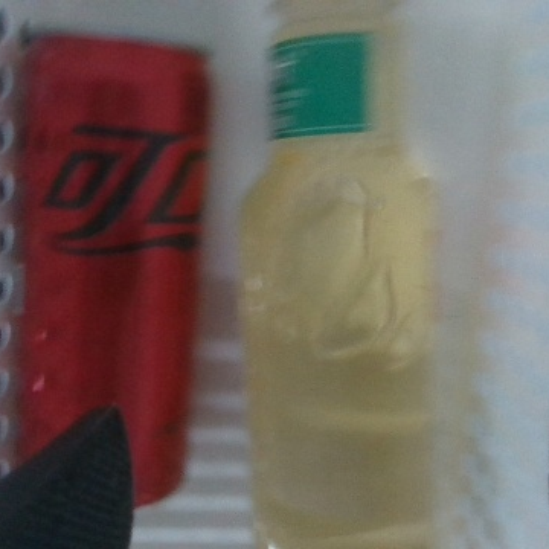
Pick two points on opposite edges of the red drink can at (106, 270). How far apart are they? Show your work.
True span ≈ 5.2 cm
Opposite edges: (25, 265), (198, 276)
Apparent span = √((198 - 25)² + (276 - 265)²) = 173 px
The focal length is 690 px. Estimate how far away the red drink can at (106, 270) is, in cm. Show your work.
Depth = focal length × true span / apparent span = 690 × 5.2 / 173 = 20.7 cm
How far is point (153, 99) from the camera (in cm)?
20.3
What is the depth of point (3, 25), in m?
0.20
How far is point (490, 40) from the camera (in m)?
0.25
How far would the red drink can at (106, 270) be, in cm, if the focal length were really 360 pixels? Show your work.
Depth = focal length × true span / apparent span = 360 × 5.2 / 173 = 10.8 cm
